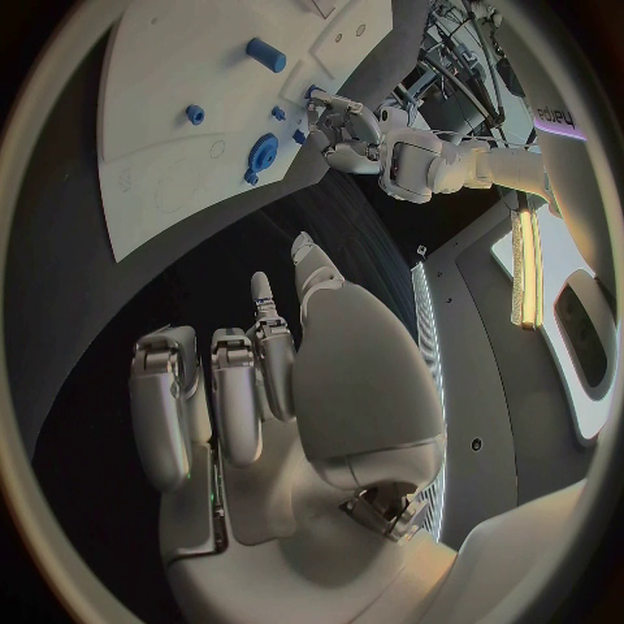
Tell me if the surface at (185, 211) is nearer to the camera than 42 cm. Reply YES or NO.
YES
What's the range from the camera to the surface at (221, 155), in centimetres? Number only.
18.2
Report the depth value at the surface at (284, 125). Report lengths in centimetres. Number only.
23.5
Estimate the extra distance from the camera to the surface at (464, 304) compared with the surface at (248, 126). Report lengths in centimetres. Number only.
124.4
